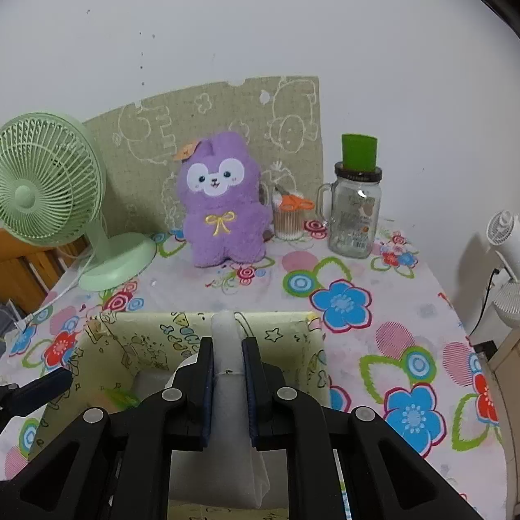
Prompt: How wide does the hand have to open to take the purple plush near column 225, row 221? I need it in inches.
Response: roughly 4.6 in

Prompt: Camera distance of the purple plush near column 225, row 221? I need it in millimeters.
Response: roughly 363 mm

